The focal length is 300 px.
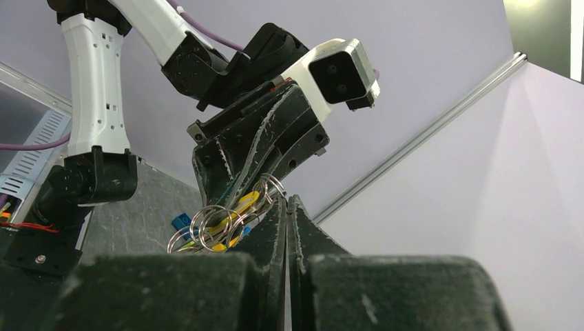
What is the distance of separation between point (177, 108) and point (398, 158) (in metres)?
0.717

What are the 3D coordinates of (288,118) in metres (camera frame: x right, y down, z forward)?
(-0.001, -0.036, 0.226)

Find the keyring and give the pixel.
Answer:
(273, 187)

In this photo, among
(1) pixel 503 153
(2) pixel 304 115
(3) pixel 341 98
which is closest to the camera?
(2) pixel 304 115

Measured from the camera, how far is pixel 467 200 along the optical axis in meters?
0.830

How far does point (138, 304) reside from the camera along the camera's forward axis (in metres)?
0.030

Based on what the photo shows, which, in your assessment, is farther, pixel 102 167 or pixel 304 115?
pixel 102 167

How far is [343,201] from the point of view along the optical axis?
1.069 metres

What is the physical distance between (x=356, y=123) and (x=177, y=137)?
1.681ft

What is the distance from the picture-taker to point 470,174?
33.80 inches

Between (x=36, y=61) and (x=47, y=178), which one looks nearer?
(x=47, y=178)

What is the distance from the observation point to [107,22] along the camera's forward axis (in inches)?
16.08

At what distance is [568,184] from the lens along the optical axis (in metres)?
0.706

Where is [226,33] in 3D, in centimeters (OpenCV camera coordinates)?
(-13.8, -28.9, 64.5)

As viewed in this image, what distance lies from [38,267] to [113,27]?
337 mm

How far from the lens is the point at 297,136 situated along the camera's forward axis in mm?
232

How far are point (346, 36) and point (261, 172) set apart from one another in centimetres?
62.9

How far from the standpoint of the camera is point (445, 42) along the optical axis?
81.6 cm
